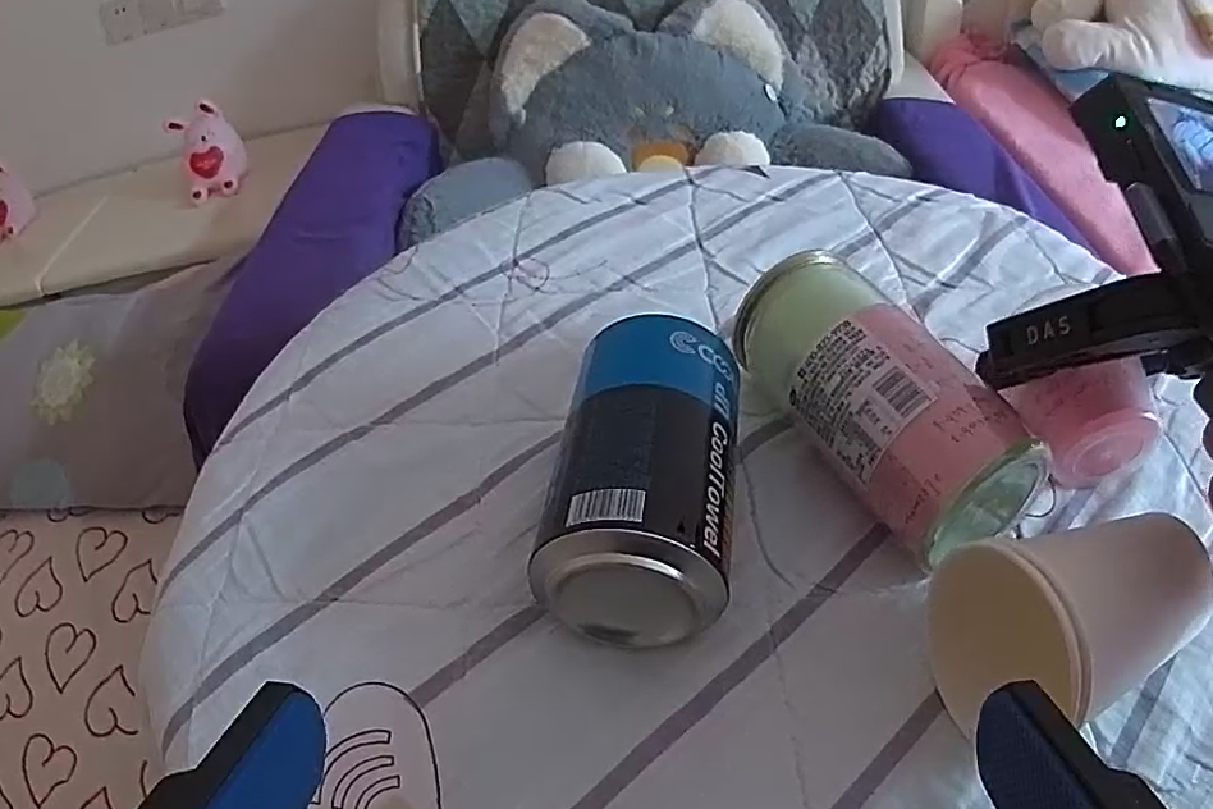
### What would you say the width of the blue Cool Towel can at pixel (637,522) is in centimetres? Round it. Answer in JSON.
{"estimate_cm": 6}

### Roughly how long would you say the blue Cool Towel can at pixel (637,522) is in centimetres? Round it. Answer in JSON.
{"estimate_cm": 12}

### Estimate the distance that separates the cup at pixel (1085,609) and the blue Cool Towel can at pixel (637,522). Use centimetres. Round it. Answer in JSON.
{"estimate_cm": 13}

